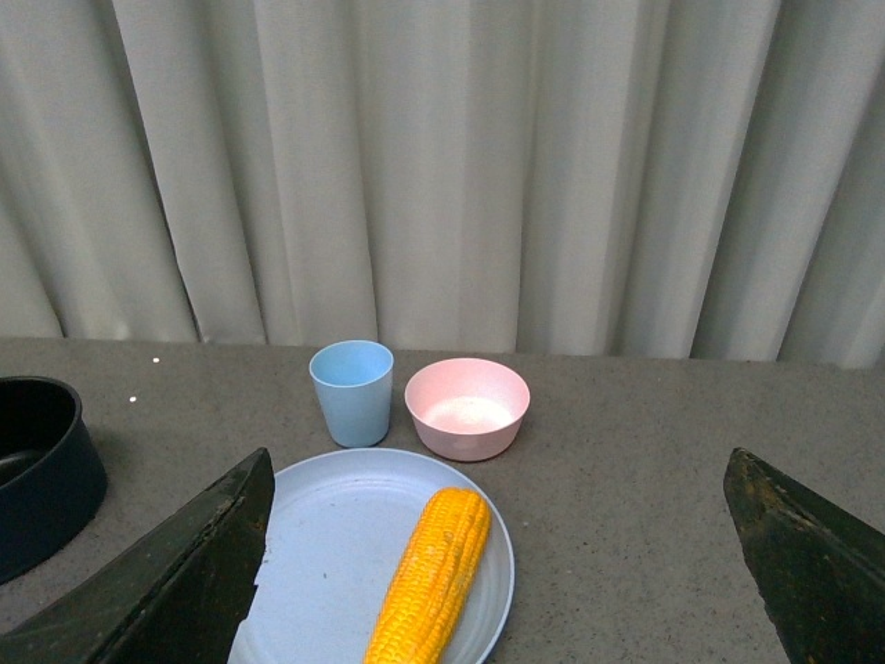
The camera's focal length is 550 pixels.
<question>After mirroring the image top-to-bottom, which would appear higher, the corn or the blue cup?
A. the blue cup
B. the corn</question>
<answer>B.</answer>
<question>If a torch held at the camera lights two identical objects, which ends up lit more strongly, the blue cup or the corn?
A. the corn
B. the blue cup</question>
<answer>A.</answer>
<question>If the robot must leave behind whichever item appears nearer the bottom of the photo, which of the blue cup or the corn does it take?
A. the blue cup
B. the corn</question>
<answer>A.</answer>
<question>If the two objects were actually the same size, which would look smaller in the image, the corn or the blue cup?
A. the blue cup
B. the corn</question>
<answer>A.</answer>
